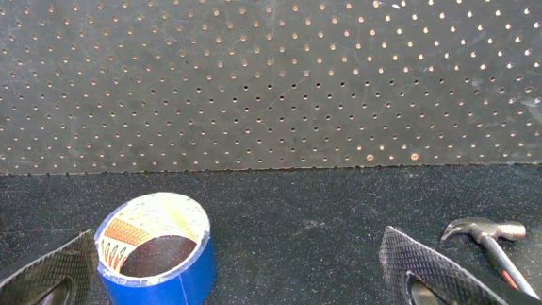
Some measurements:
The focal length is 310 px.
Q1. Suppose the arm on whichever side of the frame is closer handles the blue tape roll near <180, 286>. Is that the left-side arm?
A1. yes

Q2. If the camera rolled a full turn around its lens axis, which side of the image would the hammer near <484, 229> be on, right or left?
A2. right

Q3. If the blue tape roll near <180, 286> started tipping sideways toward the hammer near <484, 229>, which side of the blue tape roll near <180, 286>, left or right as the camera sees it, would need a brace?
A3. right

